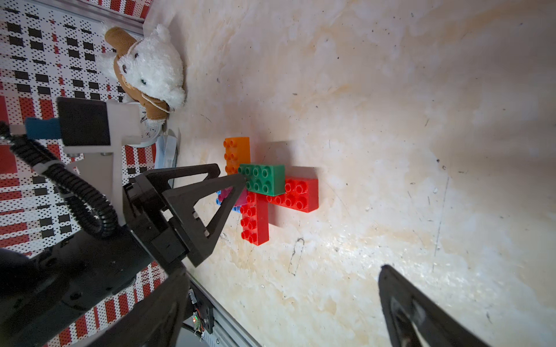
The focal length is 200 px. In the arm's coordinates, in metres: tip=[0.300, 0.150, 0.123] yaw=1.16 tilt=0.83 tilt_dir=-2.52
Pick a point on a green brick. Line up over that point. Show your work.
Green brick: at (265, 176)
Where the gripper would land: (368, 222)
Error right in the image ~ -0.096 m
Error up in the image ~ 0.036 m
Image right, in the arm's axes = (cos(yaw), sin(yaw)) = (cos(1.16), sin(1.16)) = (0.399, 0.917)
Image up, in the arm's axes = (-sin(yaw), cos(yaw)) = (-0.917, 0.399)
Move = error right * image right + error up * image up = -0.096 * (0.399, 0.917) + 0.036 * (-0.917, 0.399) = (-0.071, -0.074) m
Target = tip + move = (0.300, 0.150) + (-0.071, -0.074) = (0.229, 0.076) m
Length of the move = sqrt((-0.071)**2 + (-0.074)**2) = 0.103 m
Lined up before moving (within 0.02 m)? 0.103 >= 0.02, so no
